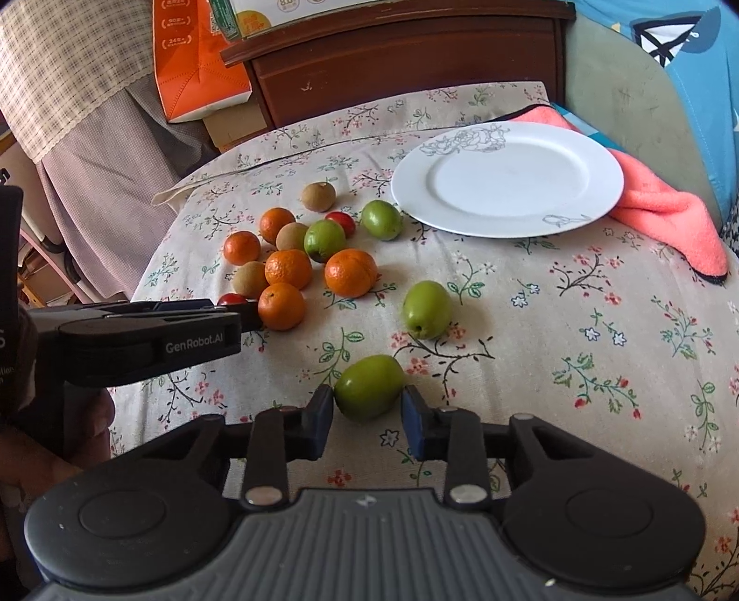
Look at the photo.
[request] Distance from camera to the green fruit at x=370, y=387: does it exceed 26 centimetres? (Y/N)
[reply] N
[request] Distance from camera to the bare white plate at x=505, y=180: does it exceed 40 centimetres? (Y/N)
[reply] N
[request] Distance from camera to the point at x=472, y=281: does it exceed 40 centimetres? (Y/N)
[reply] N
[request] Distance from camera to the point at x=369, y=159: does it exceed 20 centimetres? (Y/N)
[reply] Y
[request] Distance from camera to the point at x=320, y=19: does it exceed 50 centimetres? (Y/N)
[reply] N
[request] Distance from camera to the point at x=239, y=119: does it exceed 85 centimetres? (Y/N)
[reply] N
